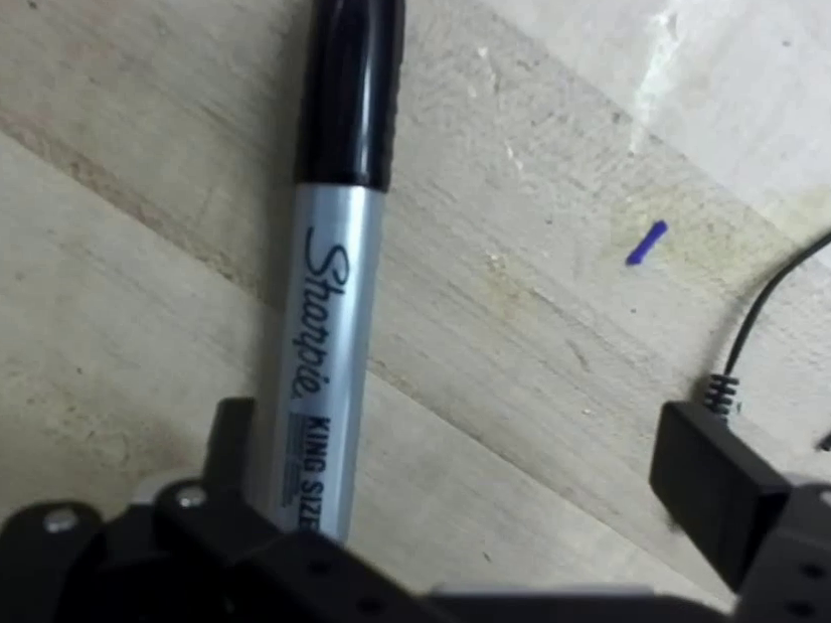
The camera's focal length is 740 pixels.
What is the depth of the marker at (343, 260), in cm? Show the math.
Actual size ≈ 1.9 cm
Edges: (291, 254), (376, 264)
Size in pixels = √((376 − 291)² + (264 − 254)²) = 86 px
Distance = focal length × actual size ÷ size in pixels = 740 × 1.9 ÷ 86 = 16.3 cm
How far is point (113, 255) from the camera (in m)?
0.18
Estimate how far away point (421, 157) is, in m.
0.18
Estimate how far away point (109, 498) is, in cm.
18.6
